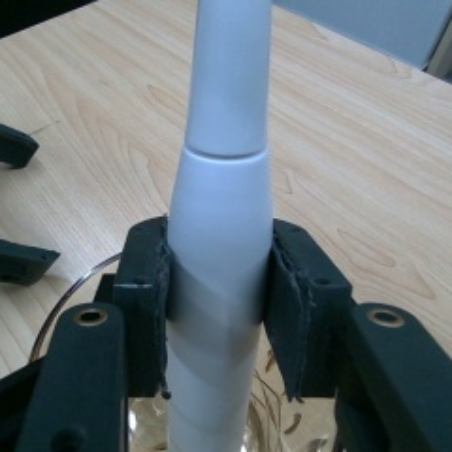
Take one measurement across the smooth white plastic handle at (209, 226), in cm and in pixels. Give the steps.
Actual size ~ 2.2 cm
Opposite edges: (168, 226), (272, 226)
Size in pixels = 272 - 168 = 104 px
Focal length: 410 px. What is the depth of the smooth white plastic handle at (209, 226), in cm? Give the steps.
Distance from the camera = focal length * actual size / size in pixels = 410 * 2.2 / 104 = 8.7 cm
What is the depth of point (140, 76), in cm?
34.5
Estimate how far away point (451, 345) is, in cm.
20.1
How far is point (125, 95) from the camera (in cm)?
33.1
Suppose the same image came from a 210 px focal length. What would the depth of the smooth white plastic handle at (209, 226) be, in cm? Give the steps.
Distance from the camera = focal length * actual size / size in pixels = 210 * 2.2 / 104 = 4.4 cm
